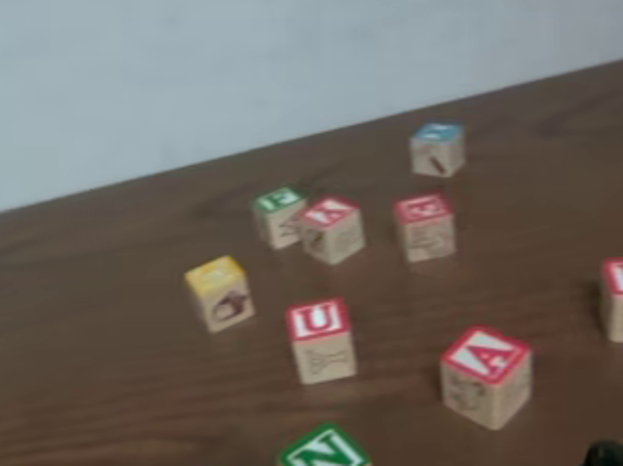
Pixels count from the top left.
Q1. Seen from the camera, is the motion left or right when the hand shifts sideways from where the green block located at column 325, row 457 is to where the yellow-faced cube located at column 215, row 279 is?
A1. left

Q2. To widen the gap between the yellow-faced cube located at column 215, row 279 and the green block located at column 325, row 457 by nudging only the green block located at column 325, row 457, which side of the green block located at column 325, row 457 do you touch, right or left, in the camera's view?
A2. left

